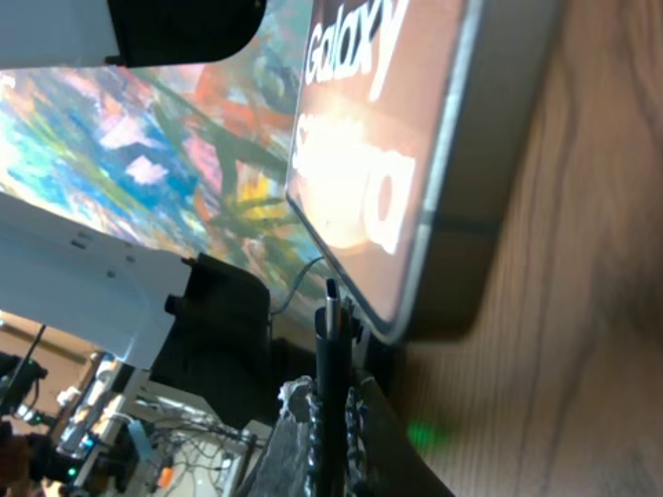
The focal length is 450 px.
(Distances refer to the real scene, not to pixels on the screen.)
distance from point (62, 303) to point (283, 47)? 662 millimetres
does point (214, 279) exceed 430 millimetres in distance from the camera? no
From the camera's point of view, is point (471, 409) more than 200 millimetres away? yes
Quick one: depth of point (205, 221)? 1344 millimetres
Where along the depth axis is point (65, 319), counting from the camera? 246 millimetres
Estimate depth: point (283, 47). 780 millimetres
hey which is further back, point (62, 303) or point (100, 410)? point (100, 410)
